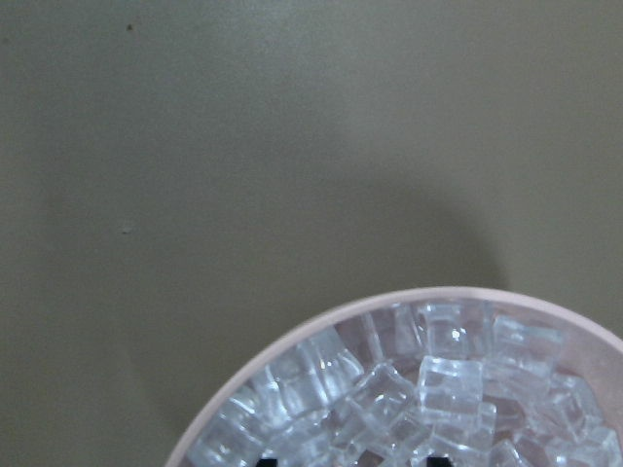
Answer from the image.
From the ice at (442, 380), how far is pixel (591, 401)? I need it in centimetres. 6.9
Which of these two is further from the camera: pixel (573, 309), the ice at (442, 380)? pixel (573, 309)
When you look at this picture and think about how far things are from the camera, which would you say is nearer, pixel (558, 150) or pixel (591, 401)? pixel (591, 401)
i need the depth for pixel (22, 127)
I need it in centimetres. 21.3
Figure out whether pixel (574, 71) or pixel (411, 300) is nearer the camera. pixel (411, 300)
